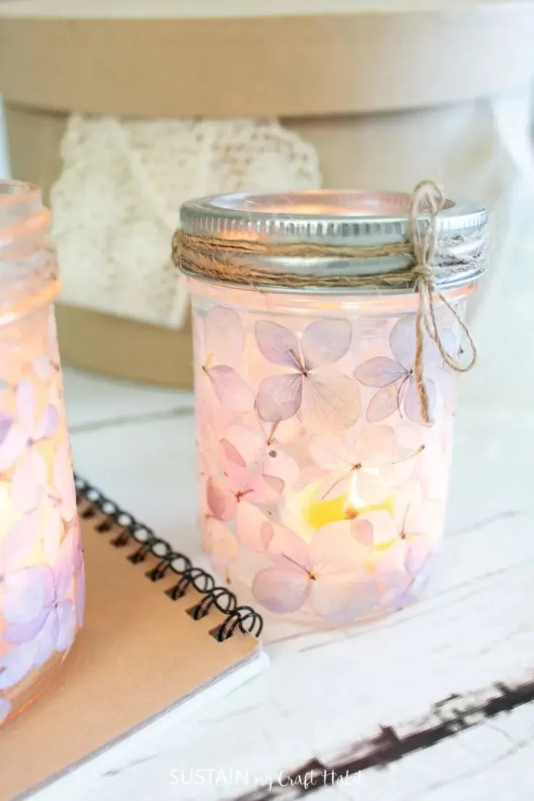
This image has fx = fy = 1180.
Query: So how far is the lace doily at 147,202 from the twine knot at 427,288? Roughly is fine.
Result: It comes to 16 centimeters.
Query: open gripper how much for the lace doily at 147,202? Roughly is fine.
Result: I'd put it at 9 centimeters.
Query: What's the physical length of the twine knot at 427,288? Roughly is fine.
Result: close to 6 centimeters
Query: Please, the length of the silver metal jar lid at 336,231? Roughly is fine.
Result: Somewhere around 7 centimeters.
